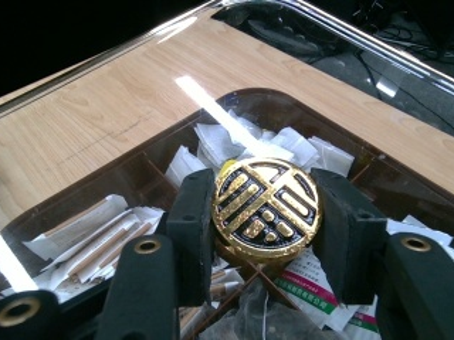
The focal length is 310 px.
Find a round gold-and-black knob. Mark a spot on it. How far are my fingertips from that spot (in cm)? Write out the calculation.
Where the fingertips would meet: at (259, 187), depth ≈ 11.2 cm
Round gold-and-black knob: at (266, 208), depth ≈ 8.9 cm
Ahead = object depth - fingertip depth = 8.9 - 11.2 = -2.3 cm
Right of the fingertips ≈ 0.0 cm
Down from the fingertips ≈ 0.5 cm
Total distance = sqrt(ahead^2 + right^2 + down^2) = sqrt((-2.3)^2 + 0.0^2 + 0.5^2) = 2.4 cm
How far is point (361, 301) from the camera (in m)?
0.077
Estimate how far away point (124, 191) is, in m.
0.235
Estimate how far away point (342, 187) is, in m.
0.088
